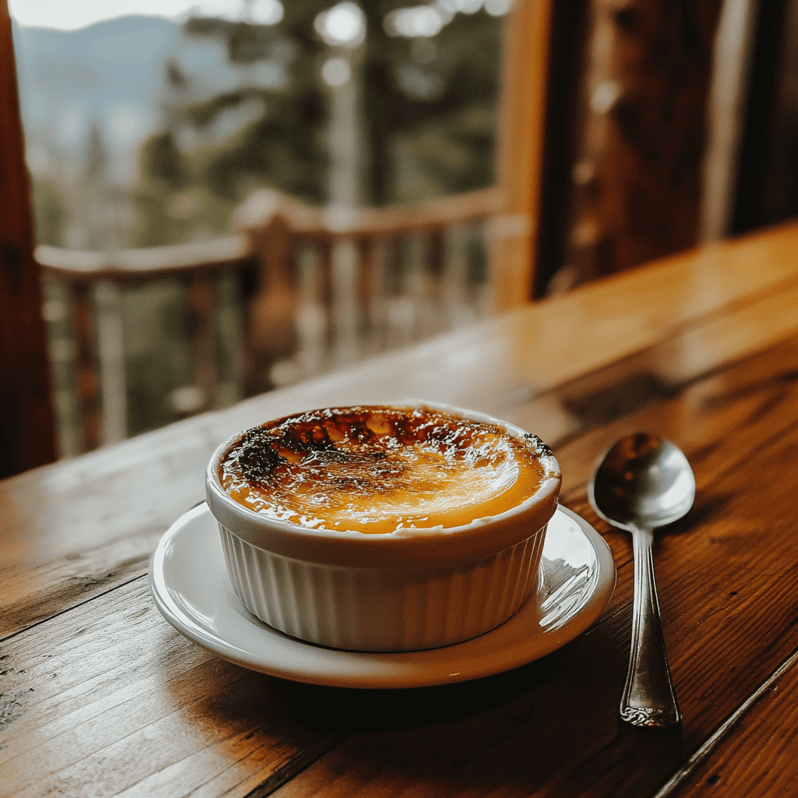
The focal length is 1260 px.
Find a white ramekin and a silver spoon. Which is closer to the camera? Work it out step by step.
White ramekin: pixel (386, 570), depth ~ 32.4 cm
Silver spoon: pixel (640, 509), depth ~ 42.9 cm
Depths: 32.4 < 42.9
Closer: white ramekin
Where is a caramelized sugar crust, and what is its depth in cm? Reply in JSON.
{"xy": [381, 467], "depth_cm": 36.6}
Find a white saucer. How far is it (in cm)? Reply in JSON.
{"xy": [302, 661], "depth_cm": 32.5}
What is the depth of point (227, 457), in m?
0.37
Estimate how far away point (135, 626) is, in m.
0.36
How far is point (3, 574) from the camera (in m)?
0.39
